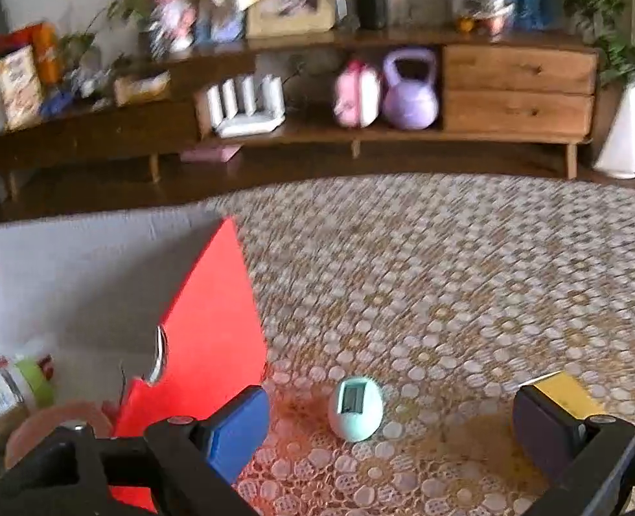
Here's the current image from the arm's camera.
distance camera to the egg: 25.1cm
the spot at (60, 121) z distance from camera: 170.6cm
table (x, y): (527, 287)
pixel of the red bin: (203, 325)
